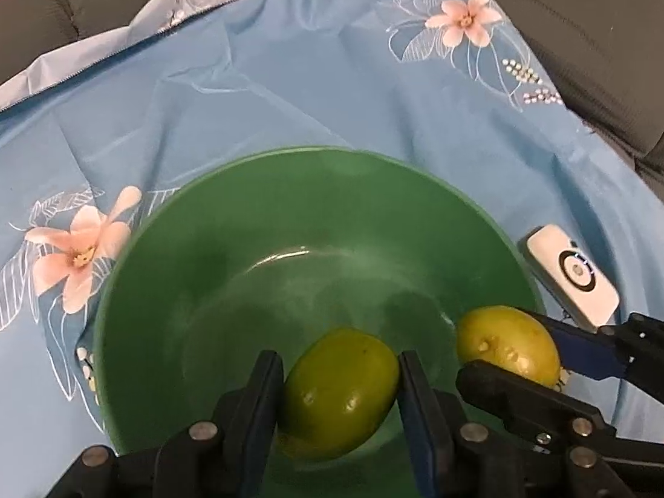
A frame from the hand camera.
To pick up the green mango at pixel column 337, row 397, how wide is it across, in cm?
3.2 centimetres

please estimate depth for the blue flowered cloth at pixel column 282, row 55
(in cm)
Roughly 41.4 centimetres from the viewpoint.

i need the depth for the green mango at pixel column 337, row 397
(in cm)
That's 9.6 centimetres.

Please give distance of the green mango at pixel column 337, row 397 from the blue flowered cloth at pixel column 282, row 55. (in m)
Roughly 0.448 metres in a straight line.

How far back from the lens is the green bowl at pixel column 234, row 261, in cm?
That's 21.8 centimetres.

